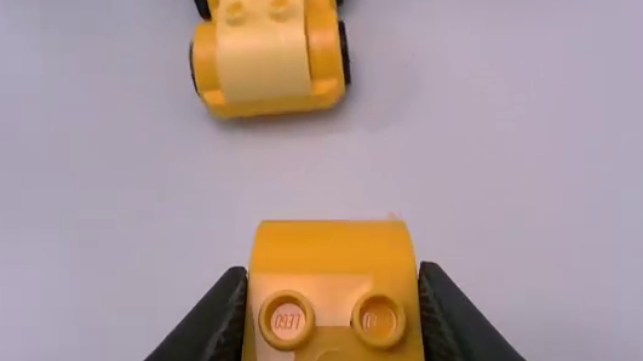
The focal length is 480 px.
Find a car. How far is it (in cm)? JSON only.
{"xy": [264, 53], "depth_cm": 17.4}
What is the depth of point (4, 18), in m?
0.253
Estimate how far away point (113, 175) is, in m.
0.188
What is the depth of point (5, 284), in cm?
16.4
